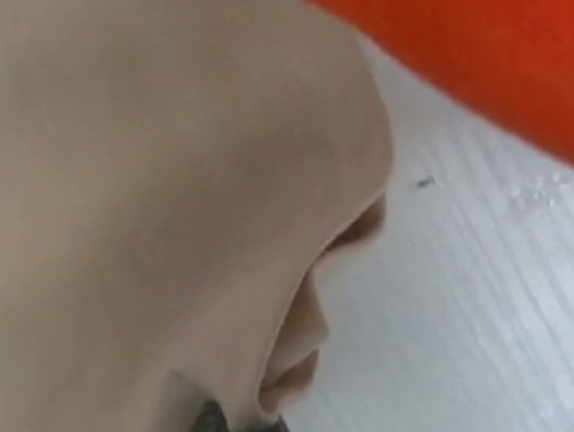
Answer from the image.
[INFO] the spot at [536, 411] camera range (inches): 7.7
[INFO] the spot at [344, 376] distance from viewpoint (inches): 7.8
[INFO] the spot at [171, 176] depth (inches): 7.7
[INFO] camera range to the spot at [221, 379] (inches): 7.9
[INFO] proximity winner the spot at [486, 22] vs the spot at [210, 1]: spot at [486, 22]
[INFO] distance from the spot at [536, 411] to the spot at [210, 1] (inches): 4.7
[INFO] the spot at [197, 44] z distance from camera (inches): 7.5
